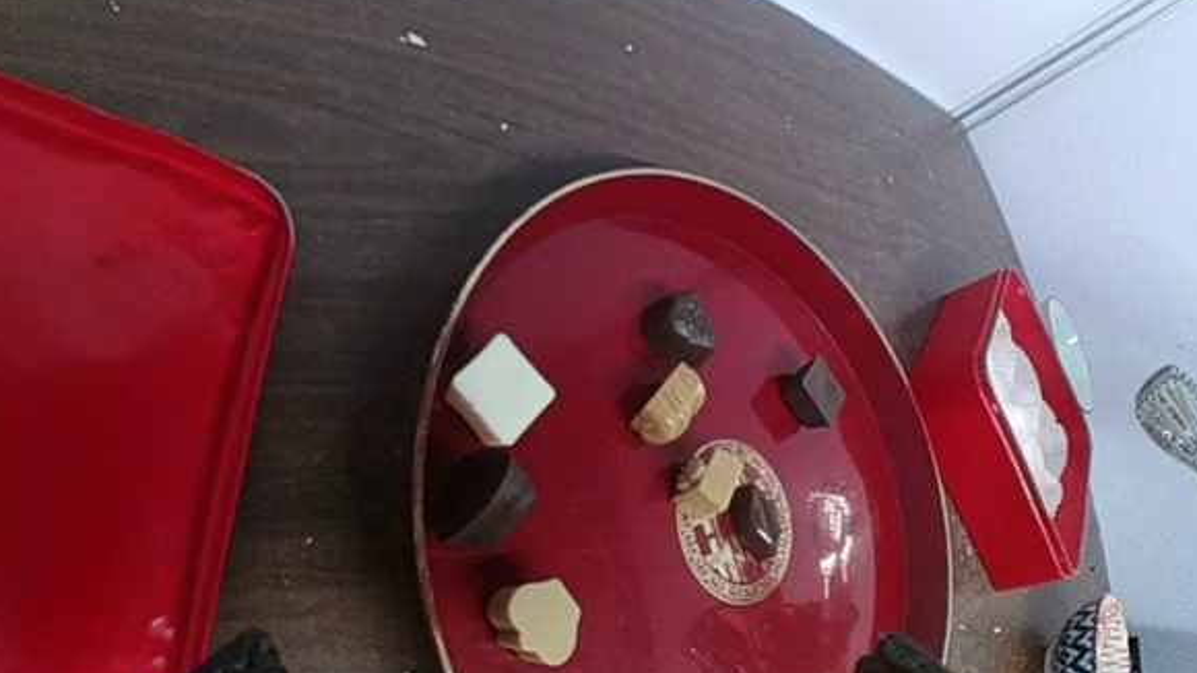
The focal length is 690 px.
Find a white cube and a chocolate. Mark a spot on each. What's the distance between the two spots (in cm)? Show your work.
White cube: pixel (500, 393), depth ≈ 21.4 cm
Chocolate: pixel (680, 333), depth ≈ 27.4 cm
Offset across the image ≈ 6.8 cm
Depth offset = 27.4 - 21.4 = 6.0 cm
Total distance = √(offset across the image² + depth offset²) = √(6.8² + 6.0²) = 9.1 cm
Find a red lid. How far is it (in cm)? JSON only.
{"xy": [87, 269], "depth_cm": 16.9}
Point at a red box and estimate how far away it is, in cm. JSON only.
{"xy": [1028, 548], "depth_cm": 37.1}
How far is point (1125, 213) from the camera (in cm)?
63.3
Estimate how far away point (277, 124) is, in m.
0.226
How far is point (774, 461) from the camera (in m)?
0.303
